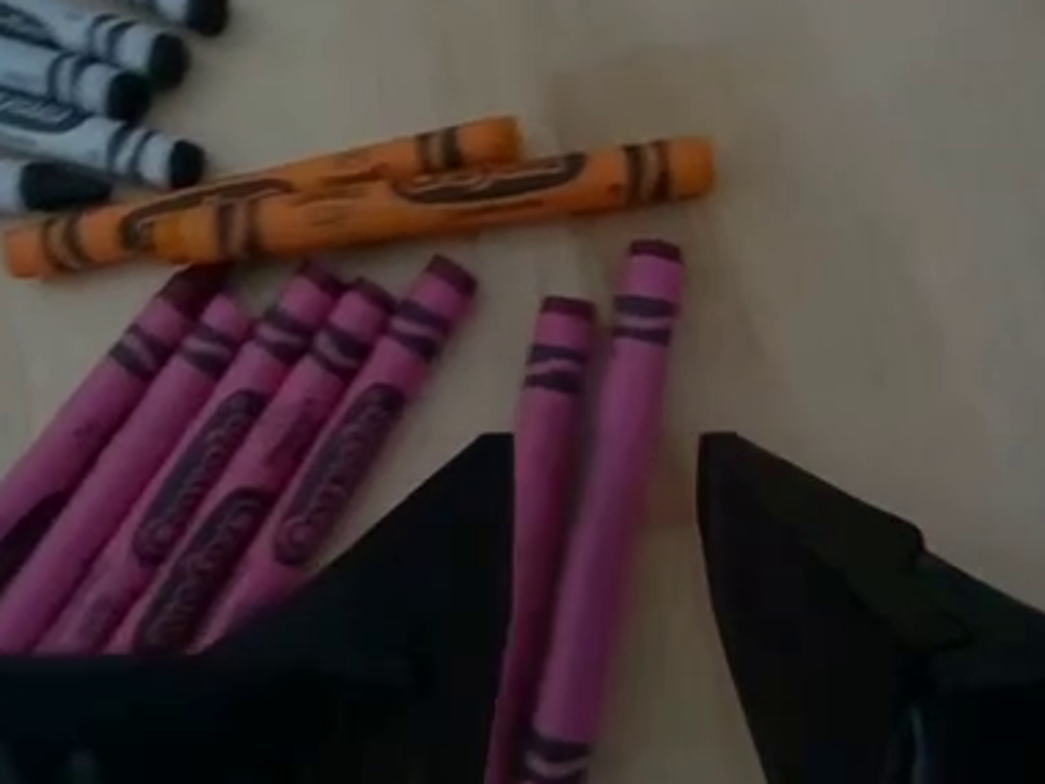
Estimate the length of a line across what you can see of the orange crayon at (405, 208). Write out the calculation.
Real size ≈ 8.5 cm
Endpoints: (152, 244), (713, 165)
Apparent size = sqrt((713 - 152)^2 + (244 - 165)^2) = 567 px
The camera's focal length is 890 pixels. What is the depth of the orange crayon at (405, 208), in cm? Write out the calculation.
Distance = focal length * real size / apparent size = 890 * 8.5 / 567 = 13.3 cm
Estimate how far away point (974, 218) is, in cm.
13.4
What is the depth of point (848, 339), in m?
0.132
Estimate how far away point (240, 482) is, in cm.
12.9
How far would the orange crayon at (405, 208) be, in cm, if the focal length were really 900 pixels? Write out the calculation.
Distance = focal length * real size / apparent size = 900 * 8.5 / 567 = 13.5 cm
